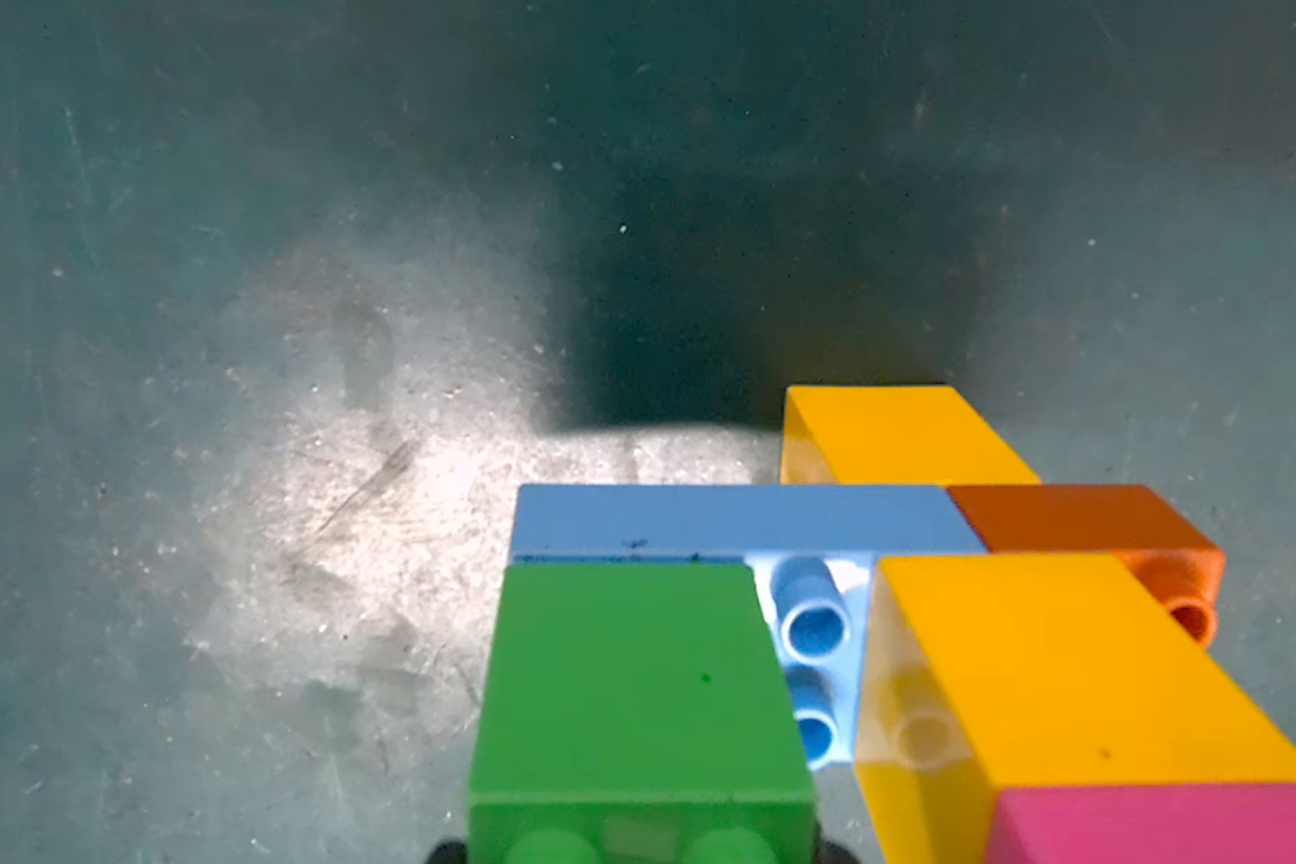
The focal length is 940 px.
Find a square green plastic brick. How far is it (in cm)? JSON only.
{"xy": [640, 785], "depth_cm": 8.3}
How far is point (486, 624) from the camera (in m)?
0.18
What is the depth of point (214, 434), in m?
0.17
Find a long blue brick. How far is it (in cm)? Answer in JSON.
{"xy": [807, 534], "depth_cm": 12.2}
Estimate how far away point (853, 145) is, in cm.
15.7
